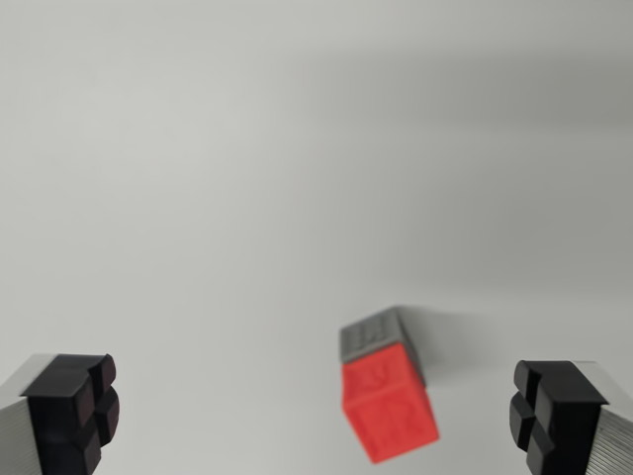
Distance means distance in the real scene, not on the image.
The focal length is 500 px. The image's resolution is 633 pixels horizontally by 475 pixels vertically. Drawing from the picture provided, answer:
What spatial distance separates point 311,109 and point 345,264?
134mm

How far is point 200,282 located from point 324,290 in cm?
11.1

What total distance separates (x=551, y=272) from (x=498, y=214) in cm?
7.1

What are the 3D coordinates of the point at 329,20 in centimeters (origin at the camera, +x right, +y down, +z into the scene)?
(0.4, -16.4, 37.7)

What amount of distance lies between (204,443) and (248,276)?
0.183m

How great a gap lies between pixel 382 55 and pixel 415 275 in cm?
18.2

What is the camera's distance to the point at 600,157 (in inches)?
15.73

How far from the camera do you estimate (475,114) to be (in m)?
0.393

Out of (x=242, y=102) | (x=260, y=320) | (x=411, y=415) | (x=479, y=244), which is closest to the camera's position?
(x=411, y=415)

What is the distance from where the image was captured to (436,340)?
452mm

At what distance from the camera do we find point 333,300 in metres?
0.444

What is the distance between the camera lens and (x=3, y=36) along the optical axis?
389 millimetres

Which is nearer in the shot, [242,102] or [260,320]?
[242,102]

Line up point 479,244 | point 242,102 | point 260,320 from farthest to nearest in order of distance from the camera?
point 260,320, point 479,244, point 242,102

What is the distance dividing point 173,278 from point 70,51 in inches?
7.79

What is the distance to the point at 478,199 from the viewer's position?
16.26 inches

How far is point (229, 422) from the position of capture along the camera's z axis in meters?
0.485

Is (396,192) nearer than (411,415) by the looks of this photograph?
No

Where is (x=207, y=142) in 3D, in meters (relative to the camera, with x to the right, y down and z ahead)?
(-0.095, -0.079, 0.407)

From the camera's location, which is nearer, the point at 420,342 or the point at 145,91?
the point at 145,91

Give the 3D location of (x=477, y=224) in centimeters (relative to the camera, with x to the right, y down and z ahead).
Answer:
(12.8, -1.2, 41.9)

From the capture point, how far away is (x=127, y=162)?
415 mm

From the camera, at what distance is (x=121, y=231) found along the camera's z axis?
1.419 ft
